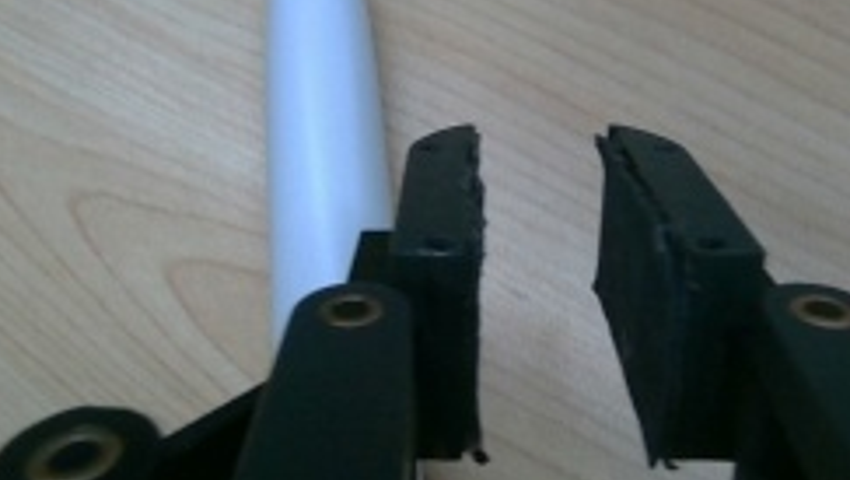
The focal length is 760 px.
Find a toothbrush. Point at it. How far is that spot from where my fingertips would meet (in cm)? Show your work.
Where the fingertips would meet: at (534, 184), depth ≈ 11.2 cm
Toothbrush: at (330, 155), depth ≈ 15.2 cm
Ahead = object depth - fingertip depth = 15.2 - 11.2 = 4.0 cm
Right of the fingertips ≈ -3.8 cm
Down from the fingertips ≈ -0.3 cm
Straight-line distance = √(ahead² + right² + down²) = √(4.0² + (-3.8)² + (-0.3)²) = 5.5 cm
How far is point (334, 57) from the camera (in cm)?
16.1
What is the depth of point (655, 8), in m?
0.189
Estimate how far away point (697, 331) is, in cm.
7.5
